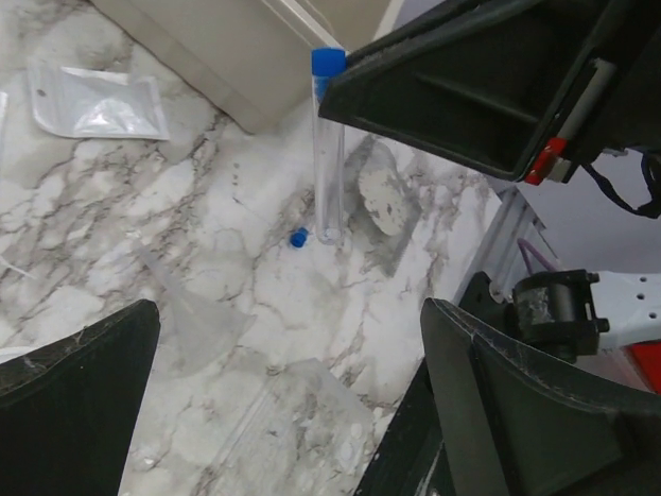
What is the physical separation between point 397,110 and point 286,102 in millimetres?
231

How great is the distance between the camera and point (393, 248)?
517mm

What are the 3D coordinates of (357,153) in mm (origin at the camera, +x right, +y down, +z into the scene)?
(30, -109, 531)

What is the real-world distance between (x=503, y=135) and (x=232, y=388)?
0.263 metres

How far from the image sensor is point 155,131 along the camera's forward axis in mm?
369

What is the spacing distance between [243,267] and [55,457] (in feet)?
0.997

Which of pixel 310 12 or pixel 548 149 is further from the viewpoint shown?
pixel 310 12

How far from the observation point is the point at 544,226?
29.75 inches

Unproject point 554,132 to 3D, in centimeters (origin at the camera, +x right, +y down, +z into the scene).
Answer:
(8.2, -4.3, 17.1)

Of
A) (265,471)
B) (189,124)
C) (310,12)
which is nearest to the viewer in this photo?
(265,471)

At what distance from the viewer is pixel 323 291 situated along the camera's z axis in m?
0.432

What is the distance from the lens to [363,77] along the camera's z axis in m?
0.164

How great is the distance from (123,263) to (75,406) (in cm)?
25.2

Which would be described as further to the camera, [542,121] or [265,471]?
[265,471]

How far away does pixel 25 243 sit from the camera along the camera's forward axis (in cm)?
28.8

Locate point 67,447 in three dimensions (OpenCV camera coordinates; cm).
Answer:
(-5.3, 4.0, 8.9)

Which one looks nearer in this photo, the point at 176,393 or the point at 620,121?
the point at 620,121

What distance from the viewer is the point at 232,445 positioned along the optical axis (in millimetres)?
330

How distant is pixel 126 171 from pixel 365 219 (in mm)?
251

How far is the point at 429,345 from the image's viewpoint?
14.1 cm

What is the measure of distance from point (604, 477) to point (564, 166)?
14.1 cm

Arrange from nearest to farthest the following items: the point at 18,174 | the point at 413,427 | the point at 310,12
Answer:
the point at 18,174, the point at 413,427, the point at 310,12

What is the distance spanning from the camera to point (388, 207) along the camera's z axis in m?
0.509
